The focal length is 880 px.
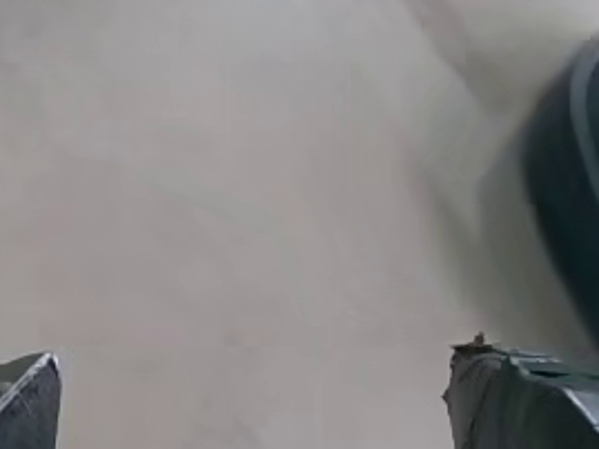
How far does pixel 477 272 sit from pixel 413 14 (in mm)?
111

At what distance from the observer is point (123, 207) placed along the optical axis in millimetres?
197

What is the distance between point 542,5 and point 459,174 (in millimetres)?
118

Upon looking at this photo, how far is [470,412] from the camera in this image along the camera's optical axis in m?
0.100

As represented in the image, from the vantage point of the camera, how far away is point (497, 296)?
0.224m

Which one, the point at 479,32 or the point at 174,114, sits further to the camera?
the point at 479,32

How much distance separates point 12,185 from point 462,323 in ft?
0.355

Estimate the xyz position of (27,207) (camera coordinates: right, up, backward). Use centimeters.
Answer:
(-5.8, 0.4, -18.6)

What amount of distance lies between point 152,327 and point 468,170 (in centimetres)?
11.4

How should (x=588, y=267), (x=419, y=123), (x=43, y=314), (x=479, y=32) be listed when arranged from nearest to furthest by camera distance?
1. (x=43, y=314)
2. (x=588, y=267)
3. (x=419, y=123)
4. (x=479, y=32)

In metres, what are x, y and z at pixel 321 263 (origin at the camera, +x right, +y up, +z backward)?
(0.005, -0.009, -0.209)

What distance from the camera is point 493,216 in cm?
24.6

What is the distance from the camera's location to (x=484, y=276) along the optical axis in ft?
0.746

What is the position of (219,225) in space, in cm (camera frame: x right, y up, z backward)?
(-1.9, 0.0, -20.4)

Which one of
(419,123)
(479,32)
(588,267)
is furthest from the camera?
(479,32)

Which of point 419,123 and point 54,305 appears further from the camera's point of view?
point 419,123

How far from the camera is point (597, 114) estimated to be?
251 mm

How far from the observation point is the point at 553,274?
0.237 m

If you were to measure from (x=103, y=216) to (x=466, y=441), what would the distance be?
113 mm

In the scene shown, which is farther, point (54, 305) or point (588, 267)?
point (588, 267)

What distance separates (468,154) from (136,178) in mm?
102

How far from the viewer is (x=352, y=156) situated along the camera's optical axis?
24.0cm

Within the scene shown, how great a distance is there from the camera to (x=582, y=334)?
0.225 metres
